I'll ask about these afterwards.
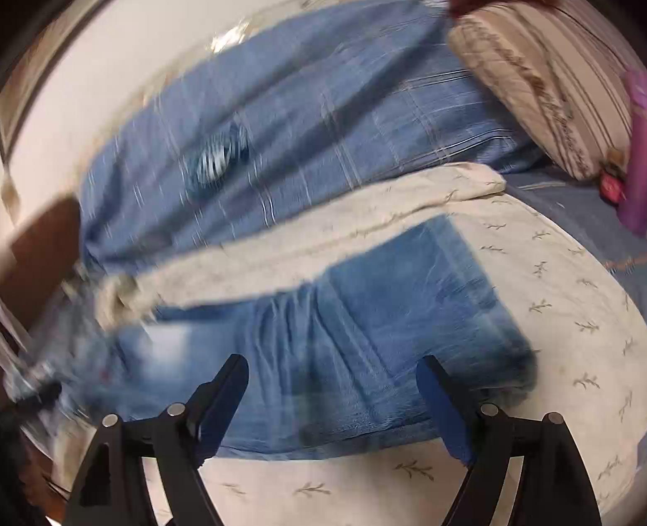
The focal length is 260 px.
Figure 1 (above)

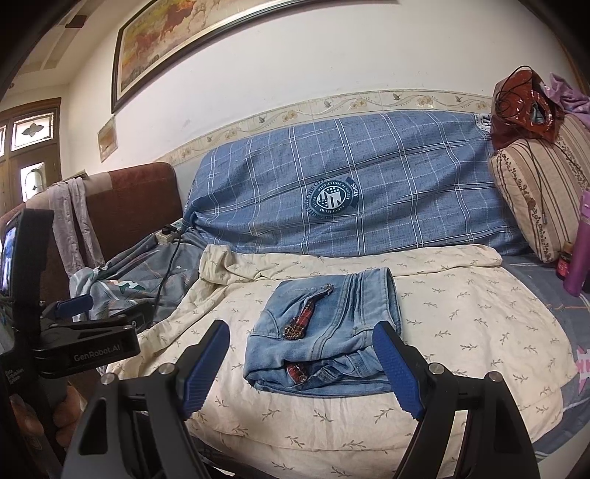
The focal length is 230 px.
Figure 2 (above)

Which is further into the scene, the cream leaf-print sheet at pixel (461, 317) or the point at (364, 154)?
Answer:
the point at (364, 154)
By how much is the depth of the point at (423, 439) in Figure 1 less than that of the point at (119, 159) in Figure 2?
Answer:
40.1 inches
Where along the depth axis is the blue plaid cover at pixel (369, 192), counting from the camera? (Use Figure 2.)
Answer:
22.9 inches
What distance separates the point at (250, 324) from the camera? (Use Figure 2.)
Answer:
16.4 inches
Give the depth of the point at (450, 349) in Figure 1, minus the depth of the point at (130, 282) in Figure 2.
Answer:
-12.2 inches
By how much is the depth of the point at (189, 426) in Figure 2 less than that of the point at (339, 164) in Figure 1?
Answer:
7.1 inches
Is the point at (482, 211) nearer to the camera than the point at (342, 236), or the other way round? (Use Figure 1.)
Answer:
the point at (482, 211)
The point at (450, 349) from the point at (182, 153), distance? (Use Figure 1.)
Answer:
22.5 inches
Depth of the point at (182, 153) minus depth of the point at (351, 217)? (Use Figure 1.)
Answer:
4.0 inches
